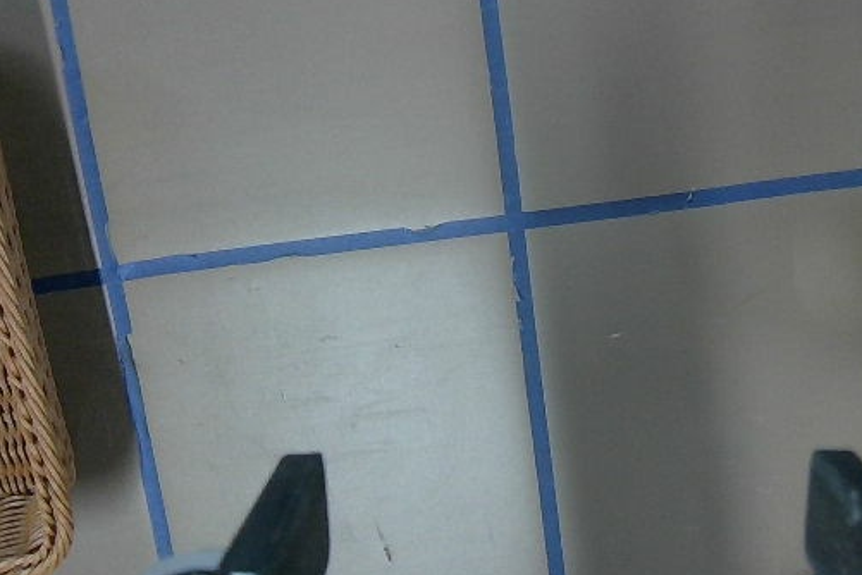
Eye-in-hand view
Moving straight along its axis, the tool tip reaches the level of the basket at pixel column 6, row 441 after 29 centimeters.
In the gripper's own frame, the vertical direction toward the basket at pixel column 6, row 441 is down.
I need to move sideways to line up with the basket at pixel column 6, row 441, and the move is 31 centimeters left.
